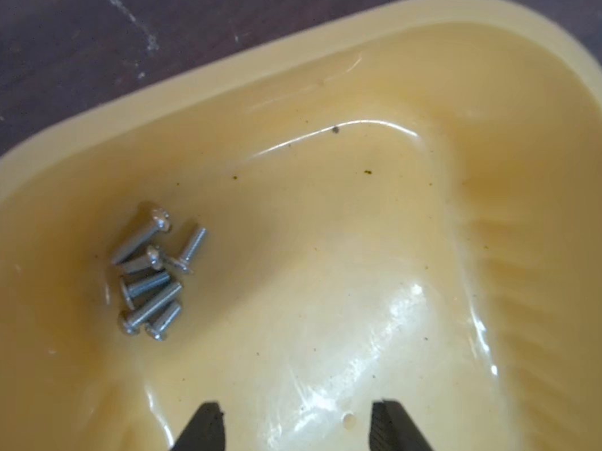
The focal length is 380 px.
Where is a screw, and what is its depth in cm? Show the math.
Location: (158, 222)
Edge pixels: (123, 261), (166, 212)
Apparent size = √((166 − 123)² + (261 − 212)²) = 65 px
Physical size ≈ 2.2 cm
Distance = focal length × physical size / apparent size = 380 × 2.2 / 65 = 12.9 cm
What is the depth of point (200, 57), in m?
0.14
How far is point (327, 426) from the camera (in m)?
0.15
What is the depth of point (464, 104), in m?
0.13
